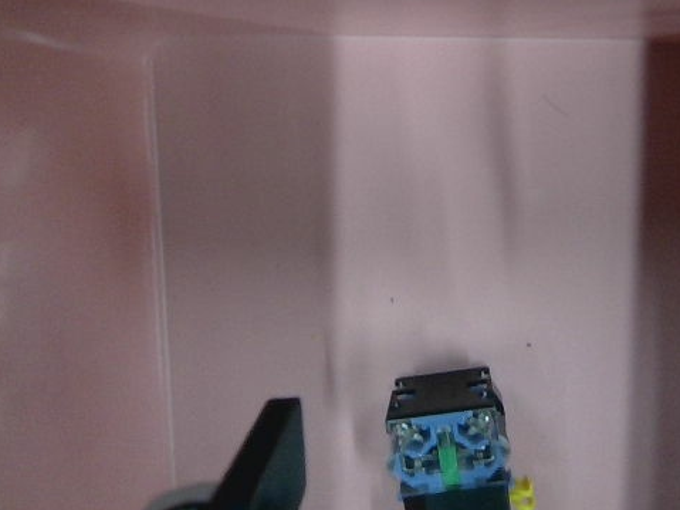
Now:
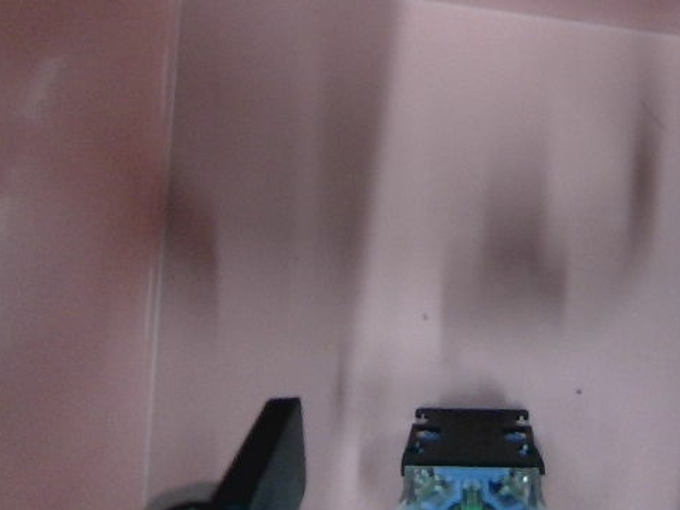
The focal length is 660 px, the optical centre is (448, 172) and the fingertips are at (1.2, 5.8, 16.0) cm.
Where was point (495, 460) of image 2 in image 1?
[460, 405]
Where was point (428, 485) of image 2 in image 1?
[408, 435]
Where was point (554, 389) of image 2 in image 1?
[508, 346]
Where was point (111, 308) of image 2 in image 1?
[126, 321]
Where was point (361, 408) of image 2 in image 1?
[349, 386]
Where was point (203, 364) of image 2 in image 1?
[211, 361]
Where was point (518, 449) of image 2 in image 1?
[480, 396]
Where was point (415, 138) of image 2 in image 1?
[364, 150]
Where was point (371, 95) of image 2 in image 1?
[322, 119]
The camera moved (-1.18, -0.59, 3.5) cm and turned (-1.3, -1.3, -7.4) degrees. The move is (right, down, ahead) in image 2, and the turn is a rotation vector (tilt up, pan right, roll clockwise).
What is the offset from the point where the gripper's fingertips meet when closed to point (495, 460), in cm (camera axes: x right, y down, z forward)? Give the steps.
In image 1: (460, 405)
Lens distortion: small
Corrected for the turn = (460, 405) rotated by (1.3, 1.3, 7.4) degrees = (446, 389)
Shift in y = 389 - 460 = -71 px
Pixels from centre = 389 - 172 = 217 px
Depth = (focal length * move down - pixels from centre * move ahead) / shift = (660 * (-0.59) - 217 * 3.5) / (-71) = (-389.4 - 759.5) / (-71) = -1148.9 / (-71) = 16.2 cm
Right of the camera = (x - centre x) * depth / focal length = (495 - 448) * 16.2 / 660 = 1.2 cm
Down from the camera = (y - centre y) * depth / focal length = (460 - 172) * 16.2 / 660 = 7.1 cm
From the fingertips = (right, down, depth) - fingertips = (1.2, 7.1, 16.2) - (1.2, 5.8, 16.0) = (0.0, 1.3, 0.2) cm
Between the fingers? maybe
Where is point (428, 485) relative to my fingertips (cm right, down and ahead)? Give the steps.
In image 1: (408, 435)
Lens distortion: small
Corrected for the turn = (408, 435) rotated by (1.3, 1.3, 7.4) degrees = (391, 411)
Shift in y = 411 - 485 = -74 px
Pixels from centre = 411 - 172 = 239 px
Depth = (focal length * move down - pixels from centre * move ahead) / shift = (660 * (-0.59) - 239 * 3.5) / (-74) = (-389.4 - 836.5) / (-74) = -1225.9 / (-74) = 16.6 cm
Right of the camera = (x - centre x) * depth / focal length = (428 - 448) * 16.6 / 660 = -0.5 cm
Down from the camera = (y - centre y) * depth / focal length = (485 - 172) * 16.6 / 660 = 7.9 cm
From the fingertips = (right, down, depth) - fingertips = (-0.5, 7.9, 16.6) - (1.2, 5.8, 16.0) = (-1.7, 2.1, 0.6) cm
Between the fingers? no
